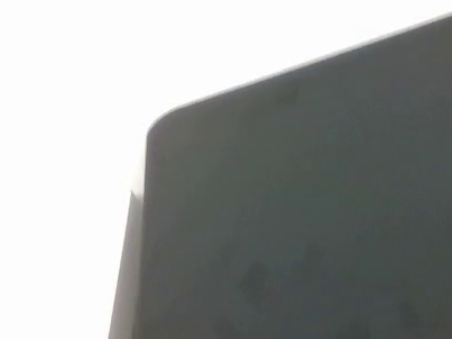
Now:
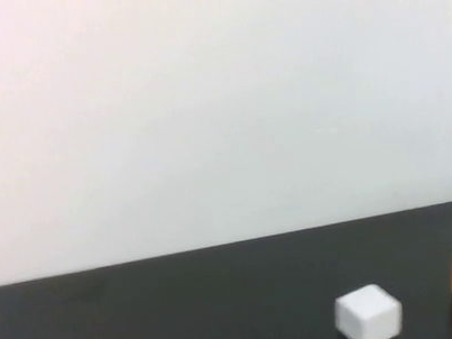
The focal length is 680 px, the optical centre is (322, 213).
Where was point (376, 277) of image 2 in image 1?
out of view
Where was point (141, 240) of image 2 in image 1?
[328, 37]
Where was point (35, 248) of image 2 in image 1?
[229, 59]
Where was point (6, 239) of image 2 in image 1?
[201, 53]
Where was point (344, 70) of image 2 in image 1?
out of view
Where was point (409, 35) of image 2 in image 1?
out of view
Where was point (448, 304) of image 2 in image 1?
out of view
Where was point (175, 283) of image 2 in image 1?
[368, 79]
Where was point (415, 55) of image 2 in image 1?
out of view
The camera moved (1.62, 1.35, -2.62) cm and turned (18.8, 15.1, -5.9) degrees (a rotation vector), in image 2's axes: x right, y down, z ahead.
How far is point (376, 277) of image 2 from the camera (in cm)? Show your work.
Match in image 1: out of view, so can't triangulate
Depth by eye ≈ 59.5 cm
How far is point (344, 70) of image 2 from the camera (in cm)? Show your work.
Match in image 1: out of view, so can't triangulate
Depth by eye ≈ 63.8 cm
